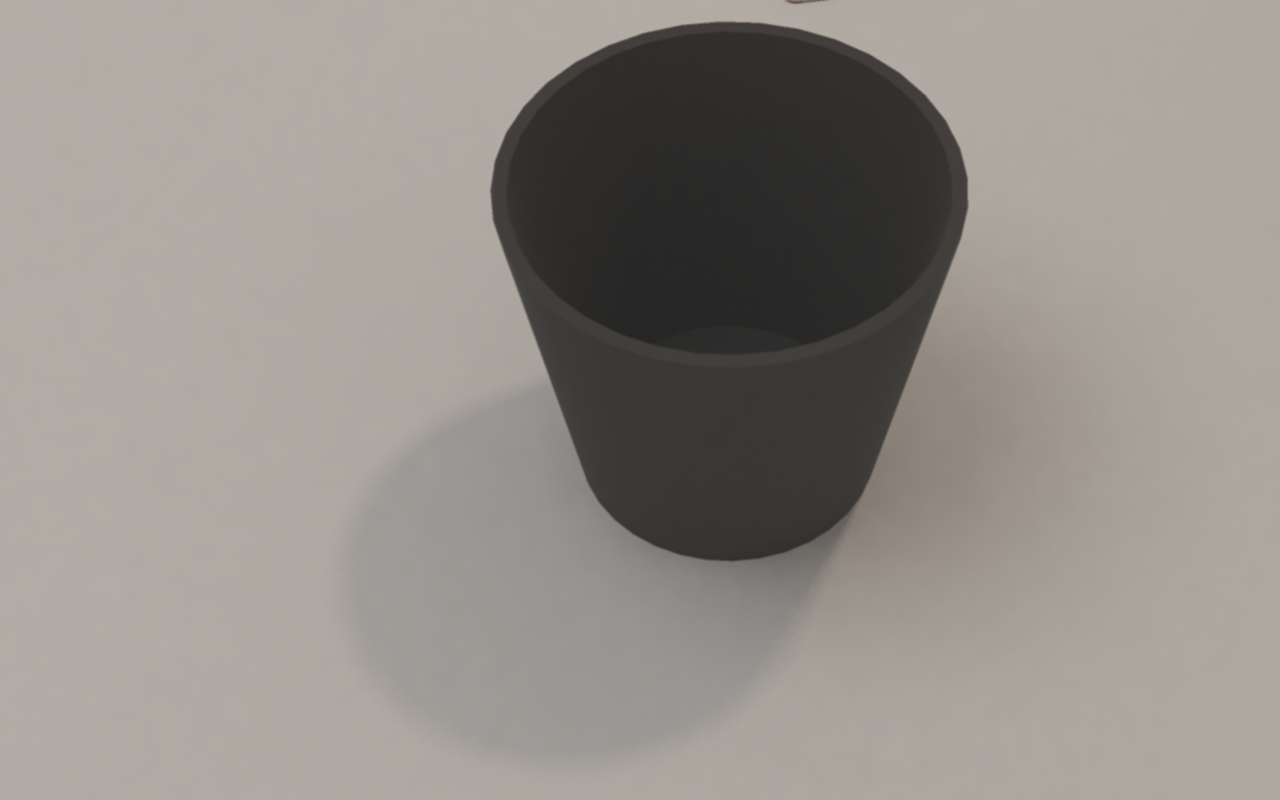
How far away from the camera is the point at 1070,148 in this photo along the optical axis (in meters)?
0.595

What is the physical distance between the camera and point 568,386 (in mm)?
489

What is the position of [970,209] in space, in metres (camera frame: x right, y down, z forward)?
(0.076, -0.044, 0.583)

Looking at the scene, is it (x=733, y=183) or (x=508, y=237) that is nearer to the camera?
(x=508, y=237)

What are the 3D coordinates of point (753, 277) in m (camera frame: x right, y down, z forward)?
(0.024, -0.026, 0.548)

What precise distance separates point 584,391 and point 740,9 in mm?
176

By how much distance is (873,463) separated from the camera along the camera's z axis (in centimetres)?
52.2

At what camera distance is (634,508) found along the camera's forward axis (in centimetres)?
51.5

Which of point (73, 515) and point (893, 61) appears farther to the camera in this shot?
point (893, 61)

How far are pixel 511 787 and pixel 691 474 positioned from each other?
0.228ft

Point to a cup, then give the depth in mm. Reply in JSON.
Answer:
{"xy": [730, 254], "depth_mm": 545}

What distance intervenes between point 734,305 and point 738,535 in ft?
0.207

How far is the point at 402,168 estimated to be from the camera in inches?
23.46

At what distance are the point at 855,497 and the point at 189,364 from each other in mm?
150

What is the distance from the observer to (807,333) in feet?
1.808

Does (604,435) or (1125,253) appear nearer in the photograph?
(604,435)

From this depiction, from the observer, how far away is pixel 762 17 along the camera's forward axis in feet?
2.053

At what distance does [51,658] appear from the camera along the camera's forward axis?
0.512 meters
